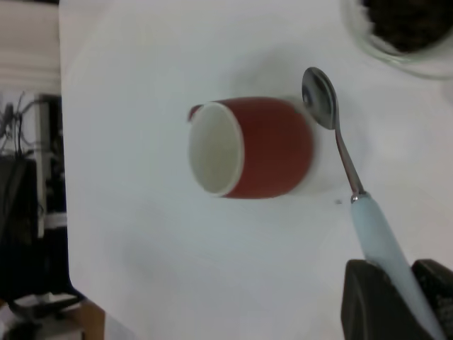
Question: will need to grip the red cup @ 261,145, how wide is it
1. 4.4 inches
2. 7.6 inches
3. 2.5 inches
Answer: 1

